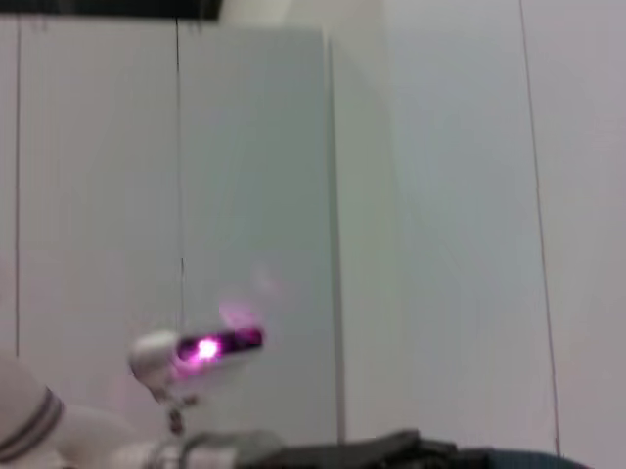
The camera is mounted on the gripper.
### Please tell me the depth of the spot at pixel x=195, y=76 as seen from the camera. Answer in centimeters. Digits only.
131.6

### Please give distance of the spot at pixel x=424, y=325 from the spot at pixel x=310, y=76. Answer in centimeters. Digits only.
69.8

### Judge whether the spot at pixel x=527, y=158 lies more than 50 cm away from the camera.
yep

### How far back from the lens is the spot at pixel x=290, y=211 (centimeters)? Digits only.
132.3

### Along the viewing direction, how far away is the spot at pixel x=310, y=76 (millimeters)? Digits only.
1339

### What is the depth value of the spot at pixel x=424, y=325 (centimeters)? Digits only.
87.8

